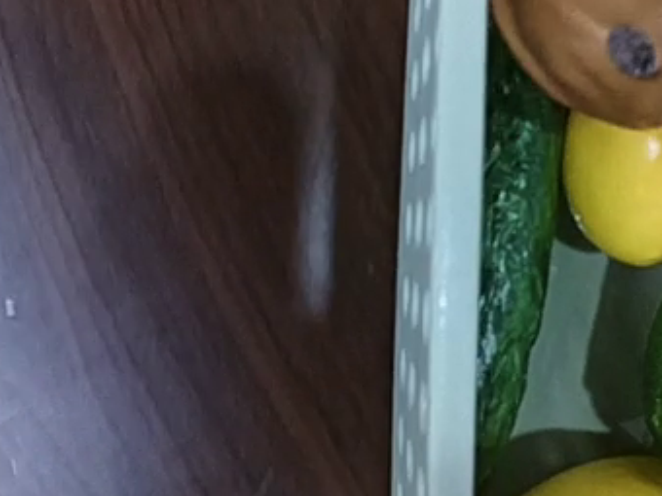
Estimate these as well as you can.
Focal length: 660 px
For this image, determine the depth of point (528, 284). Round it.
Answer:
It's 12 cm away.
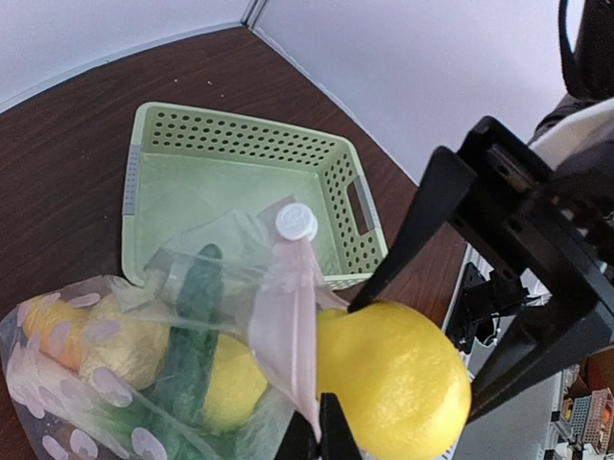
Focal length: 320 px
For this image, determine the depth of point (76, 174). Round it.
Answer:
It's 31 cm away.
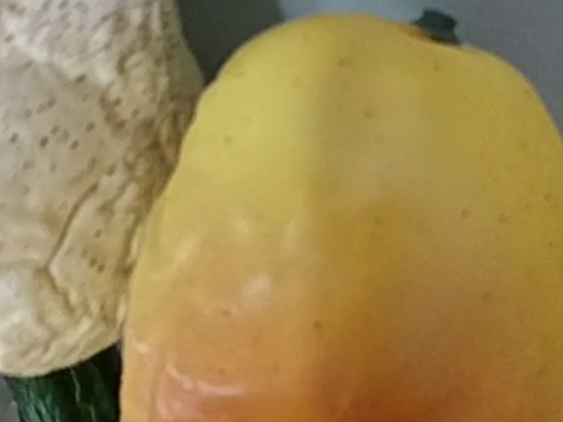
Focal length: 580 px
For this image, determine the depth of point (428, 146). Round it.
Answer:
It's 6 cm away.
